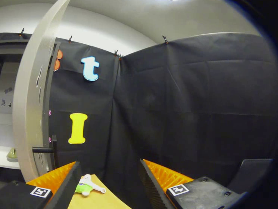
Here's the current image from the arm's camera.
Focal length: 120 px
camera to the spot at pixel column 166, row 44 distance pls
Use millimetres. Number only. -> 923
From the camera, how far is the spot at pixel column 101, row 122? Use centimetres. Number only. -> 128.0
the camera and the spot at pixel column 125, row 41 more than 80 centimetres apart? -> yep
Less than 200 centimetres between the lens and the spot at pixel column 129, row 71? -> yep
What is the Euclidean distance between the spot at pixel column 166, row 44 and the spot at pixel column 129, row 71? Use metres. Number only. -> 0.522
